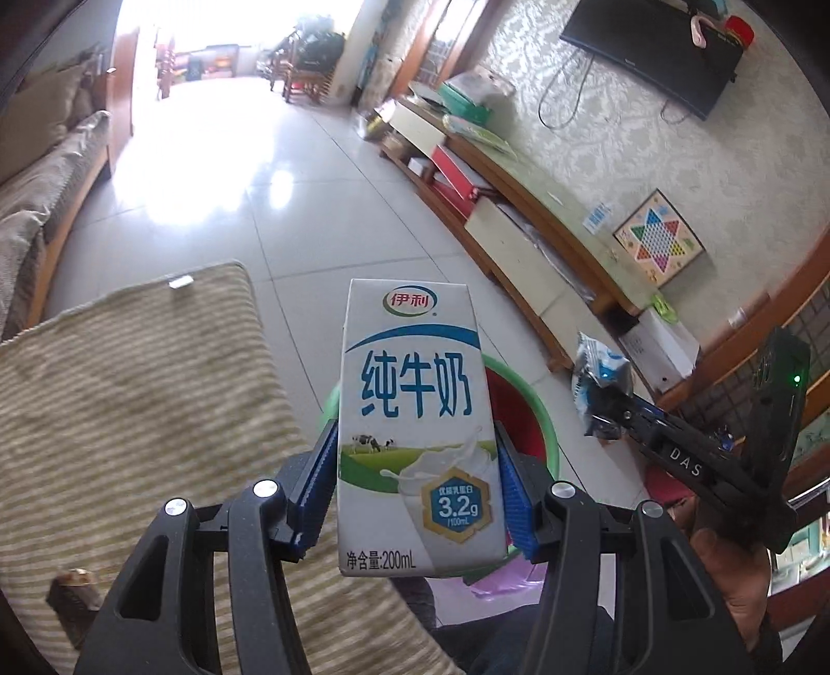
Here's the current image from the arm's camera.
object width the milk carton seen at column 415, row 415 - 2 in
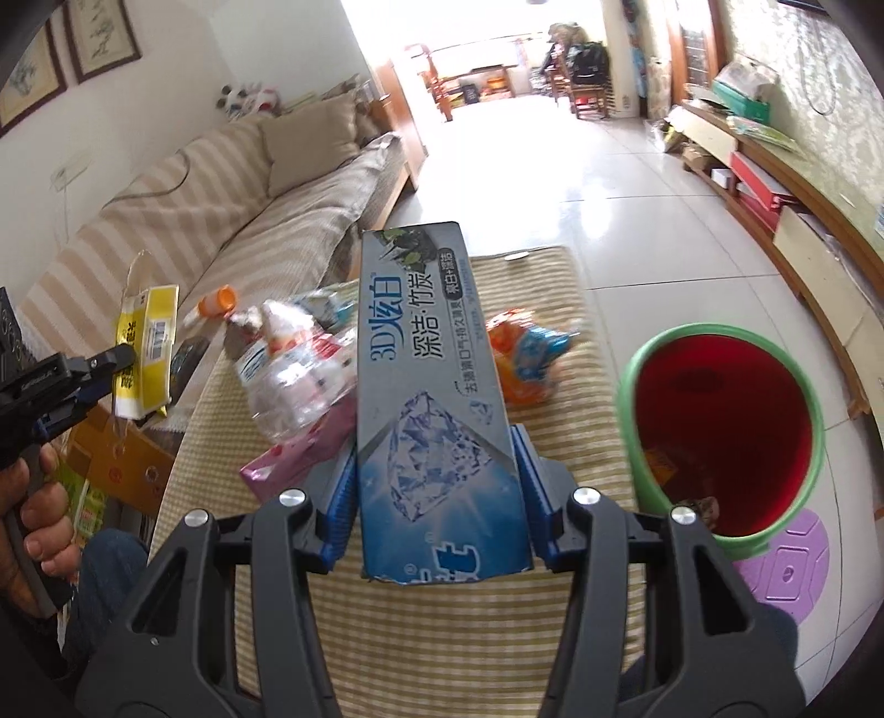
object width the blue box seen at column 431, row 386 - 2 in
